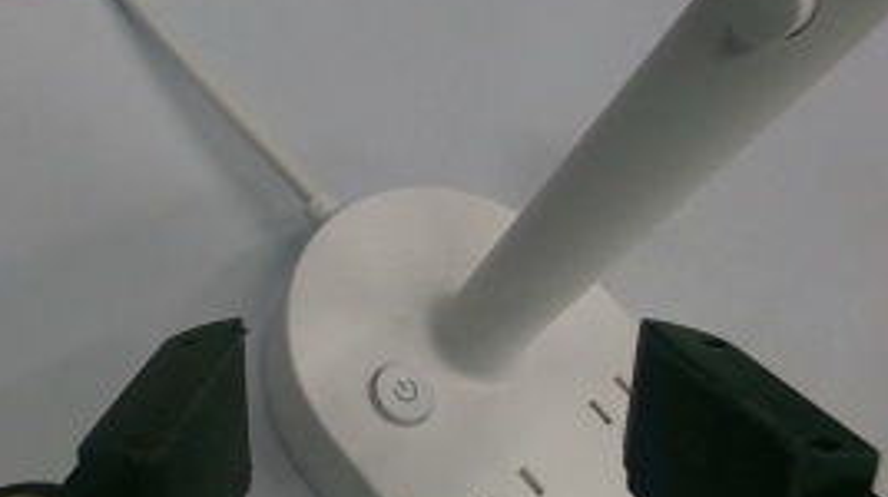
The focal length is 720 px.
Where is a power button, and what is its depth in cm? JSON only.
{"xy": [405, 395], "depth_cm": 17.3}
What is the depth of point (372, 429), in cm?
16.9
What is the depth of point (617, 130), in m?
0.12
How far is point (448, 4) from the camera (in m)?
0.30
